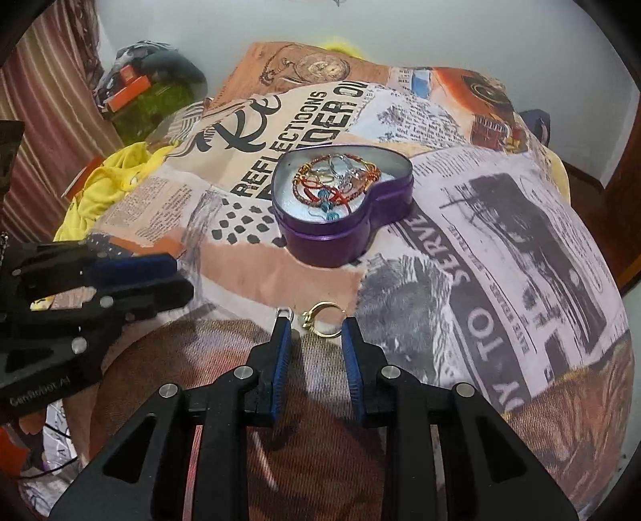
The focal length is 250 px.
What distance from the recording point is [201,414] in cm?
6.3

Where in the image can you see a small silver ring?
(283,311)

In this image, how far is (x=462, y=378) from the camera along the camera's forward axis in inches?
3.68

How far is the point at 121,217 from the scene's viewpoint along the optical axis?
16.9cm

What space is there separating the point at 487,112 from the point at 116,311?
64.9 centimetres

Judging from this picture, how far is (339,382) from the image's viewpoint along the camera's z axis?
109mm

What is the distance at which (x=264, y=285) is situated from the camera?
14.9cm

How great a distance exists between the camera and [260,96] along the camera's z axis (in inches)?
16.65

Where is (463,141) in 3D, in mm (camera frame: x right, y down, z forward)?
(188, -153, 237)

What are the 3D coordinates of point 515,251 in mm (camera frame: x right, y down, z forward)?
(136, -9, 125)

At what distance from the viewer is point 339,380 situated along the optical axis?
10.9 cm

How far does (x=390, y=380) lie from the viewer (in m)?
0.073

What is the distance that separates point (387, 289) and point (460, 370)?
0.059m

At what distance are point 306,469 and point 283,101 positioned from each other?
0.383m

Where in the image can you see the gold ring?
(325, 318)

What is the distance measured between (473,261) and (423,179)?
0.089 metres

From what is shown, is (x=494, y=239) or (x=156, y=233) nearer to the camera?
(x=494, y=239)

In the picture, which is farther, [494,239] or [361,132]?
[361,132]

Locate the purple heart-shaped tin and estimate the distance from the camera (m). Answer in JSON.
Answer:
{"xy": [344, 232], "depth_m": 0.130}
